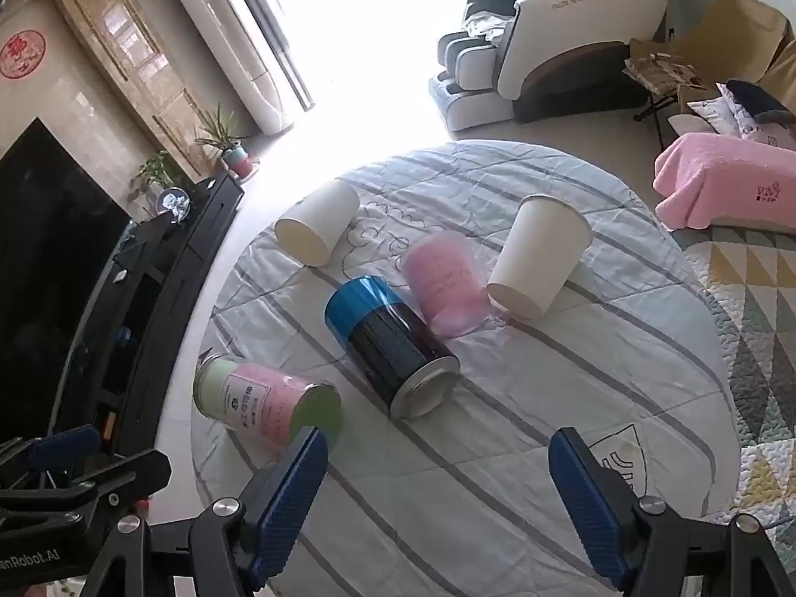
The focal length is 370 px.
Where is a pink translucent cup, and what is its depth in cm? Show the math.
Location: (443, 281)
Edge pixels: (425, 236), (472, 331)
Span in pixels = sqrt((472 - 425)^2 + (331 - 236)^2) = 106 px
Actual span: about 8.8 cm
Depth = focal length * actual span / span in pixels = 370 * 8.8 / 106 = 30.7 cm
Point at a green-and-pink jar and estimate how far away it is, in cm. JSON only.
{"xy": [263, 398], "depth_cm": 25.7}
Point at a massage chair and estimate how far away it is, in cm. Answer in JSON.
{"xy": [562, 51], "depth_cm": 115.7}
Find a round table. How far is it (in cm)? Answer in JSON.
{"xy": [474, 555], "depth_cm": 23.0}
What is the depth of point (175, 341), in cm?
136.8
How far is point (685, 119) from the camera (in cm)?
86.3
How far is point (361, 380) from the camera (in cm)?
31.8
